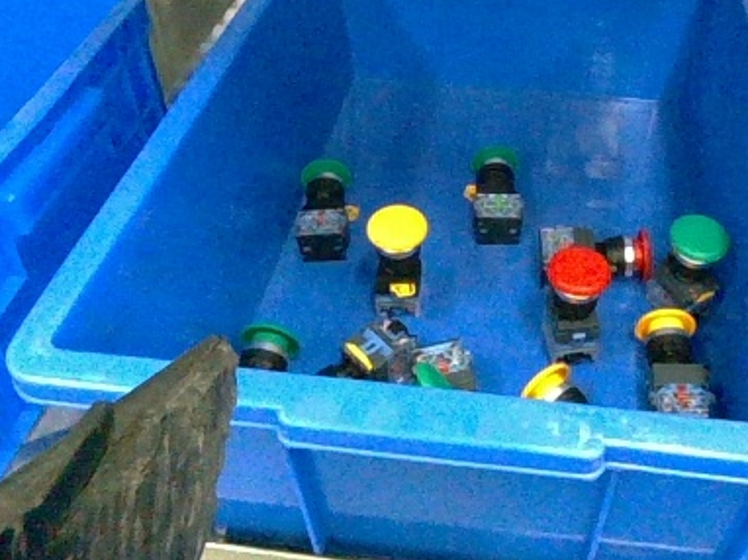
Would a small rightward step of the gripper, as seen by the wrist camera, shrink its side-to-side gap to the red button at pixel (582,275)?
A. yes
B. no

A.

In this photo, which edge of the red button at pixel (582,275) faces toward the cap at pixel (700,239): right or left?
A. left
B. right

B.

